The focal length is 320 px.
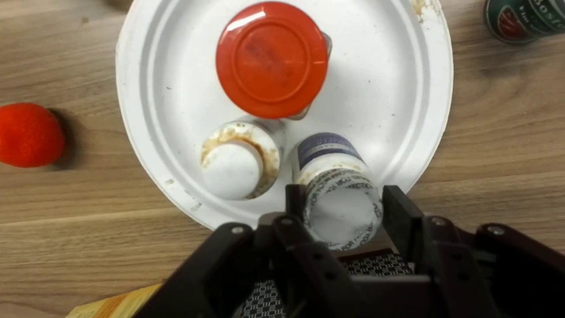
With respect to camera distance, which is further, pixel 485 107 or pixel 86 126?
pixel 86 126

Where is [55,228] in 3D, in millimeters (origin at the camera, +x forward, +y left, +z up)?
(265, 187, -55)

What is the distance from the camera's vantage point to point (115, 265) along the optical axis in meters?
0.27

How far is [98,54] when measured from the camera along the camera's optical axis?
0.23m

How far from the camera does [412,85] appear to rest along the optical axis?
21.5cm

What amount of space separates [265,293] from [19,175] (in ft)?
0.70

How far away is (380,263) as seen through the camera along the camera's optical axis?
22.7 cm

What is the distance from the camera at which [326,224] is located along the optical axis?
0.515 ft

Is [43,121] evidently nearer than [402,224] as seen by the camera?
No

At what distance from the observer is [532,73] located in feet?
0.71

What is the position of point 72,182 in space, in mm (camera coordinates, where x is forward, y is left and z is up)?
(255, 167, -17)

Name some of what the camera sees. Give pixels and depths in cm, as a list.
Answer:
- red-lidded bottle [272, 62]: 12.0 cm
- slim white-capped bottle [241, 160]: 14.3 cm

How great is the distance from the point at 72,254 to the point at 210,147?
0.20m

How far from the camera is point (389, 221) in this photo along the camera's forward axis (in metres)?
0.16

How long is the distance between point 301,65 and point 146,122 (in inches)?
5.67

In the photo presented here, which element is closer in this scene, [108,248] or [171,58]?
[171,58]

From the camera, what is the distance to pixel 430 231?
0.12 m

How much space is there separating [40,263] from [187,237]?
131mm
